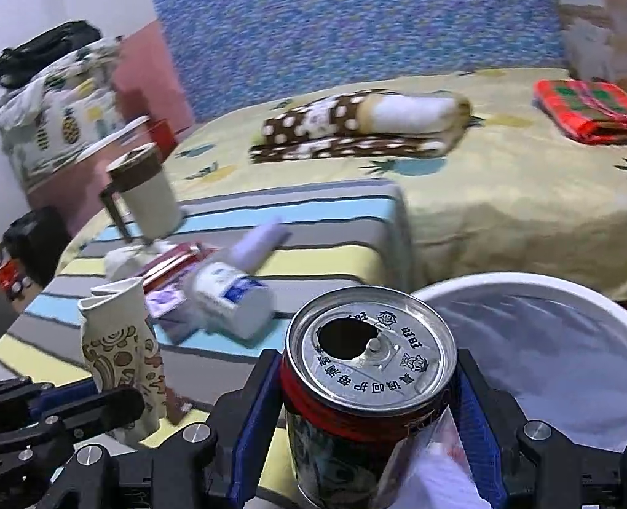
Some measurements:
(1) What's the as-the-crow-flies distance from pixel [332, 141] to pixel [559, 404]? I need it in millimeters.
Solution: 725mm
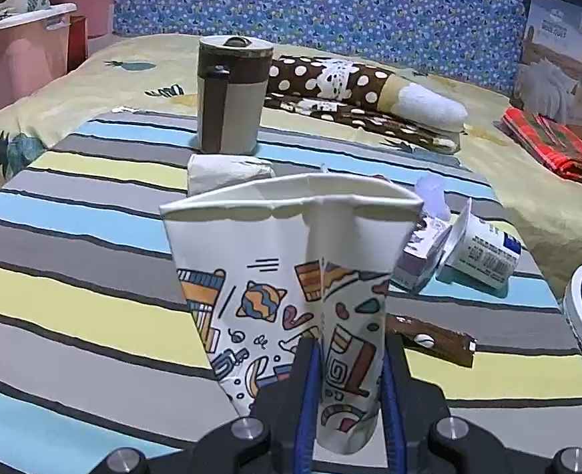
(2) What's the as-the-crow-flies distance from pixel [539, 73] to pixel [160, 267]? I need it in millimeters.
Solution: 1479mm
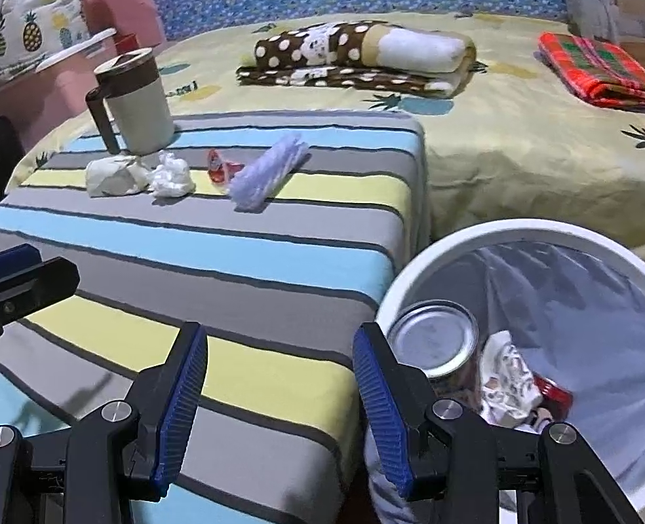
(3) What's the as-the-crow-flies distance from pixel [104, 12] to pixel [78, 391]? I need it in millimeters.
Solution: 1854mm
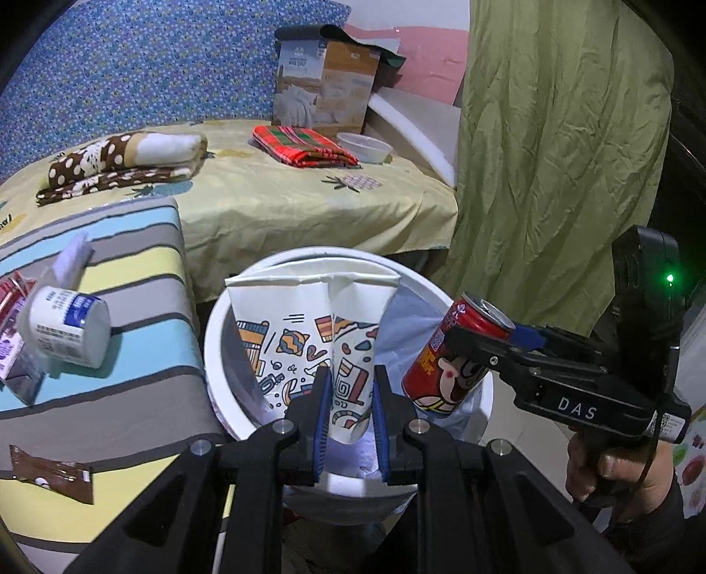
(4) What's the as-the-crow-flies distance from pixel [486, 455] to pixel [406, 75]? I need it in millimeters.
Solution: 1443mm
